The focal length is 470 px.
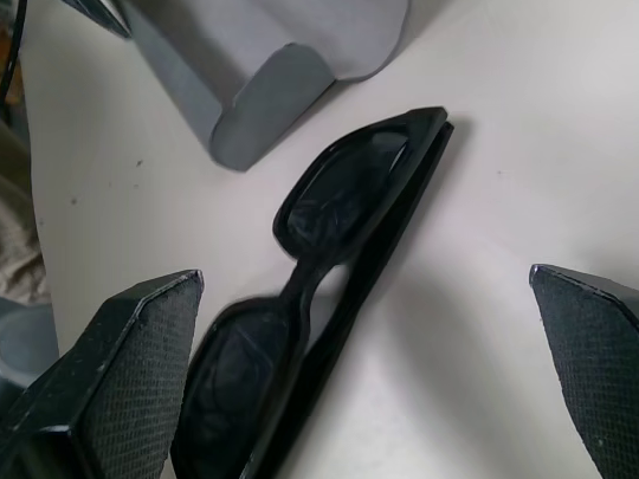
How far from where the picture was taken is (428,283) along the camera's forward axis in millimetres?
144

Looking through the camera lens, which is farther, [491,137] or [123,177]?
[123,177]

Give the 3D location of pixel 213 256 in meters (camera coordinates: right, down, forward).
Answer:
(-0.040, 0.007, 0.181)

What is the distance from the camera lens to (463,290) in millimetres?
139

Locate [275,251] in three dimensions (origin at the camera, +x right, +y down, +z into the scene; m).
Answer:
(-0.016, 0.004, 0.171)

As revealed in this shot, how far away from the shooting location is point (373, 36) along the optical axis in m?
0.199

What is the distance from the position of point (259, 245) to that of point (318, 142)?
1.86 inches

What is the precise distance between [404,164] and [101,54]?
0.220m

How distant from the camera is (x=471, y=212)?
0.149m

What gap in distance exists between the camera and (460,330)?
0.134m

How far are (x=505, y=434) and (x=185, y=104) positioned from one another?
0.167 meters

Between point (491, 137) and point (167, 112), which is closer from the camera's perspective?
point (491, 137)

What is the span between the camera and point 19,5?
13.37 inches

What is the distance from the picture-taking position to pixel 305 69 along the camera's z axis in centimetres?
18.1

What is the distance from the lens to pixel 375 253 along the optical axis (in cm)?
14.9

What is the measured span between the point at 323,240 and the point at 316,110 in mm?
74

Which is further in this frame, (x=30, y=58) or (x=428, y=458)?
(x=30, y=58)
